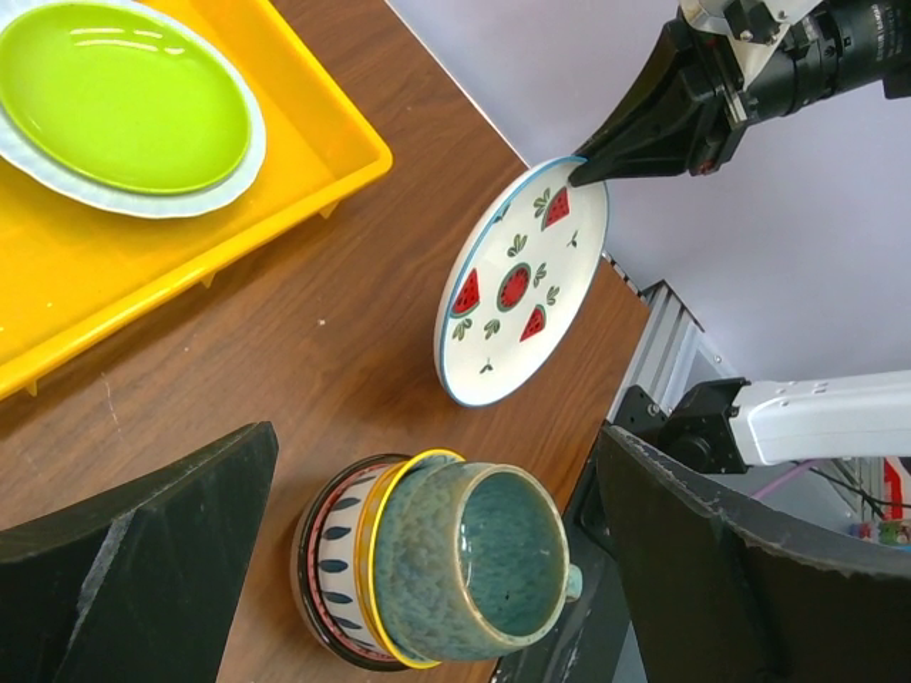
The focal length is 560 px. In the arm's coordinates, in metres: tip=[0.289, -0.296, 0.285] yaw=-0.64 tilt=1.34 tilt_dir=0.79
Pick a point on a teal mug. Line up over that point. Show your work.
Teal mug: at (501, 537)
Spot straight below the gripper: (219, 542)
Offset right in the picture ≈ 0.154 m
Offset up in the picture ≈ 0.005 m
Picture right, in the arm's axes = (cos(yaw), sin(yaw)) = (cos(-0.64), sin(-0.64)) = (0.802, -0.597)
Picture up, in the arm's axes = (-sin(yaw), cos(yaw)) = (0.597, 0.802)
Move = offset right × picture right + offset up × picture up = 0.154 × (0.802, -0.597) + 0.005 × (0.597, 0.802) = (0.126, -0.088) m
Target = tip + move = (0.289, -0.296) + (0.126, -0.088) = (0.415, -0.384) m
Length of the move = √(0.126² + (-0.088)²) = 0.154 m
Already lined up (within 0.02 m)? 0.154 ≥ 0.02, so no
